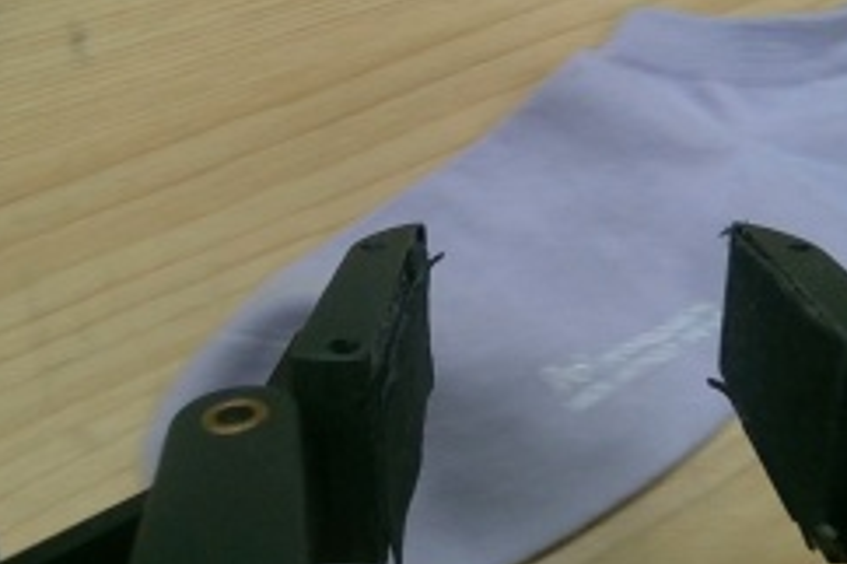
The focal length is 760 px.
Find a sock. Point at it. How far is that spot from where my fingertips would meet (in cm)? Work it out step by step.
Where the fingertips would meet: pixel (565, 292), depth ≈ 11.4 cm
Sock: pixel (719, 120), depth ≈ 17.6 cm
Ahead = object depth − fingertip depth = 17.6 − 11.4 = 6.2 cm
Right of the fingertips ≈ 4.1 cm
Down from the fingertips ≈ -3.6 cm
Distance = √(ahead² + right² + down²) = √(6.2² + 4.1² + (-3.6)²) = 8.3 cm
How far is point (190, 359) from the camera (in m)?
0.15
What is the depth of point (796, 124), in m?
0.18
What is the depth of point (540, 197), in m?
0.17
